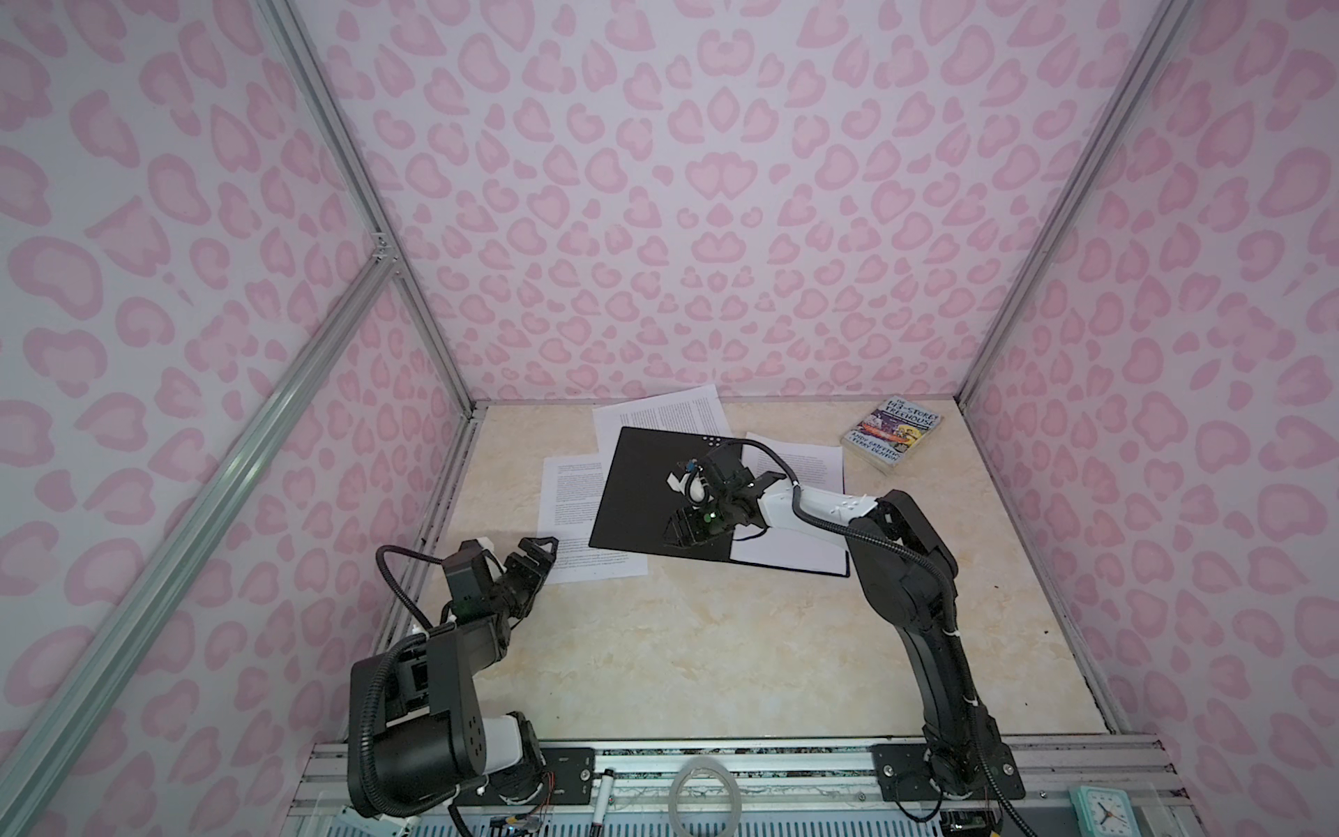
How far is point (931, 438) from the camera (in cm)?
112.8
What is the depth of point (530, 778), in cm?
69.5
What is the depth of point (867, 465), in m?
1.113
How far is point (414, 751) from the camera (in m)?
0.424
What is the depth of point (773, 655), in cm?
86.4
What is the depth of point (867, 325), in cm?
112.1
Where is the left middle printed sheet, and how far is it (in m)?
(587, 473), 1.101 m
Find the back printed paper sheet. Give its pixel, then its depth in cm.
(699, 409), 122.1 cm
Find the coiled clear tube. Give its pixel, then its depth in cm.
(701, 762), 78.3 cm
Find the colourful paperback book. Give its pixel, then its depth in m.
(887, 434), 1.139 m
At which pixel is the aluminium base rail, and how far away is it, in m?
(628, 778), 0.761 m
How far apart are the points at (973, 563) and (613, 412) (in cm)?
80.6
